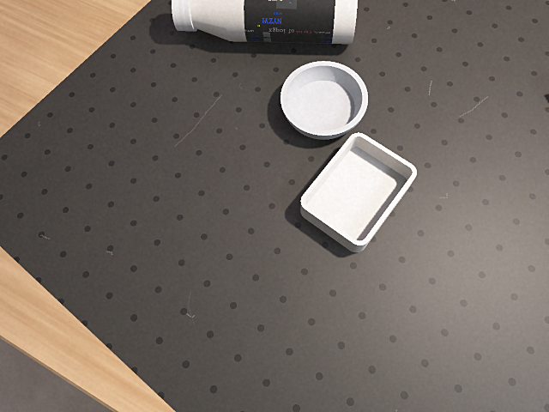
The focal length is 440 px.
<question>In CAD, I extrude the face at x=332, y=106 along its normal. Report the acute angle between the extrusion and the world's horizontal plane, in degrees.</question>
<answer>Approximately 90 deg.</answer>
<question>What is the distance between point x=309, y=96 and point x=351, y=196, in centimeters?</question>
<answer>Approximately 8.2 cm.</answer>
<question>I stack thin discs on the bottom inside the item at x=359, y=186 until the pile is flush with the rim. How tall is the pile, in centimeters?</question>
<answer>Approximately 1.5 cm.</answer>
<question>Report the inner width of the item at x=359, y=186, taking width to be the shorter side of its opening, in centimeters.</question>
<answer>Approximately 4.4 cm.</answer>
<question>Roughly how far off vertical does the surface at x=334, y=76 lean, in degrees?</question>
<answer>Approximately 21 deg.</answer>
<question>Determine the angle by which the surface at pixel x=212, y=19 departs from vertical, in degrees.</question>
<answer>Approximately 25 deg.</answer>
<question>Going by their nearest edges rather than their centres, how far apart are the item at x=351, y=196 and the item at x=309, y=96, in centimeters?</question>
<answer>Approximately 0.5 cm.</answer>
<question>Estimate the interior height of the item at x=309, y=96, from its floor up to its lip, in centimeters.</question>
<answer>Approximately 1.2 cm.</answer>
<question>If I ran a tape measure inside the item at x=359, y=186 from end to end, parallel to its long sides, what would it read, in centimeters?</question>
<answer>Approximately 6.1 cm.</answer>
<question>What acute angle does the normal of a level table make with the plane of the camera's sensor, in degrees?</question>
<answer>Approximately 70 deg.</answer>
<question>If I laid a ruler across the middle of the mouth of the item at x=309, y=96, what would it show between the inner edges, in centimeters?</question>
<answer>Approximately 5.3 cm.</answer>
